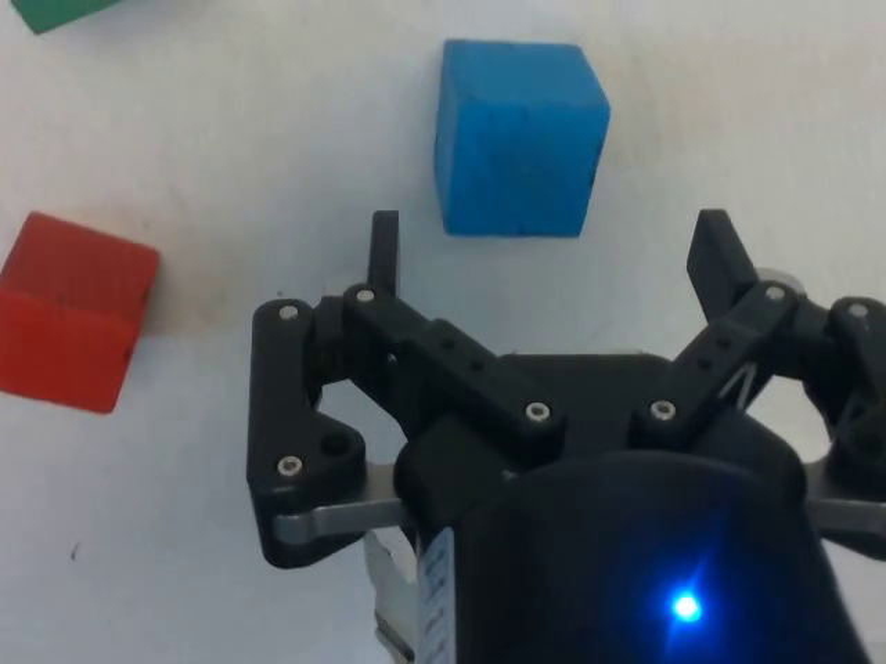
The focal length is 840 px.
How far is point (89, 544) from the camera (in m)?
0.455
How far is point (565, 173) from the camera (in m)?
0.276
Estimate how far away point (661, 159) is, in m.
0.337
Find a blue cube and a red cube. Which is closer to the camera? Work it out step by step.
Blue cube: pixel (517, 134), depth ≈ 26.6 cm
Red cube: pixel (72, 313), depth ≈ 29.6 cm
Compare the depths: 26.6 < 29.6
Closer: blue cube
